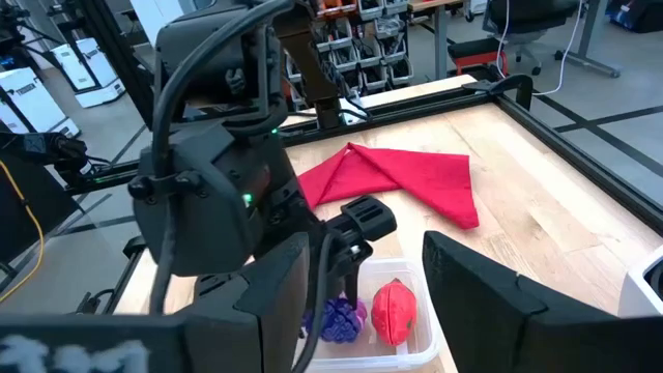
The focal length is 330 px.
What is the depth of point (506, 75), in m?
2.876
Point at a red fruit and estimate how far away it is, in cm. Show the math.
Pixel: (395, 300)
Edges: (376, 331), (413, 294)
Size in pixels = √((413 − 376)² + (331 − 294)²) = 52 px
True size ≈ 5.4 cm
Depth = focal length × true size ÷ size in pixels = 330 × 5.4 ÷ 52 = 34.3 cm
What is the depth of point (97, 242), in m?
2.105
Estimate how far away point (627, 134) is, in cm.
199.1
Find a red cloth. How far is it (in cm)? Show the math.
Pixel: (363, 171)
Edges: (303, 174), (471, 192)
Size in pixels = √((471 − 303)² + (192 − 174)²) = 169 px
True size ≈ 30.0 cm
Depth = focal length × true size ÷ size in pixels = 330 × 30.0 ÷ 169 = 58.6 cm
